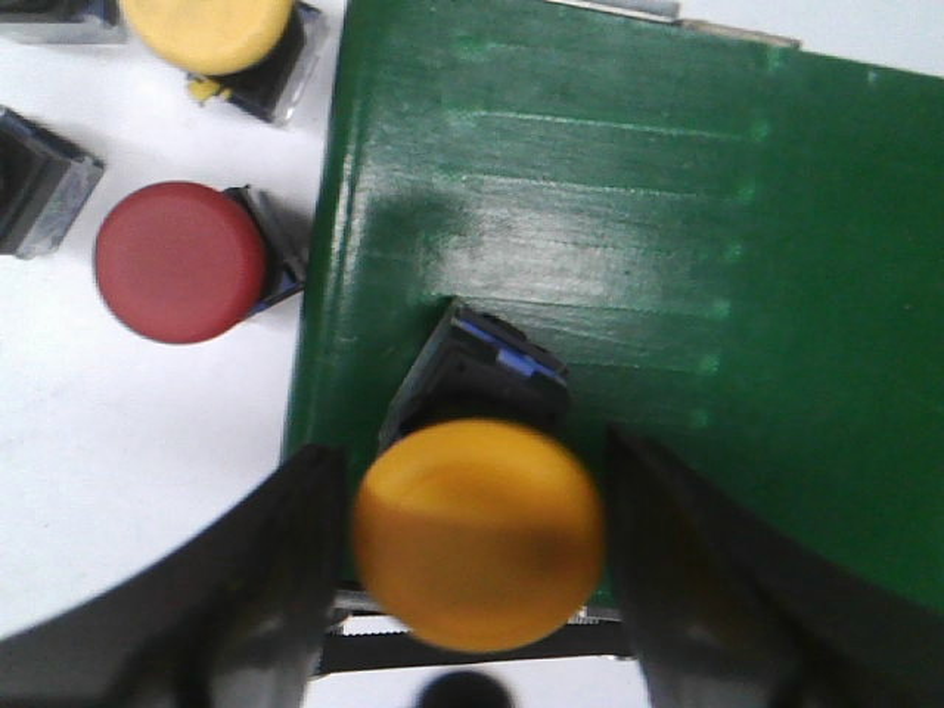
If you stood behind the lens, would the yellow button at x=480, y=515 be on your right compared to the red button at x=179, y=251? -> yes
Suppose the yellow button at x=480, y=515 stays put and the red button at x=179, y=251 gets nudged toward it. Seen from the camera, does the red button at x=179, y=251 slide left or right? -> right
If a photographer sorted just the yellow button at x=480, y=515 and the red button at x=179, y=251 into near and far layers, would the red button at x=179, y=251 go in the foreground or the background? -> the background
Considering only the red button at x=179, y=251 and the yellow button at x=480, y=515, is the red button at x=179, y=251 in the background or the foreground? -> the background
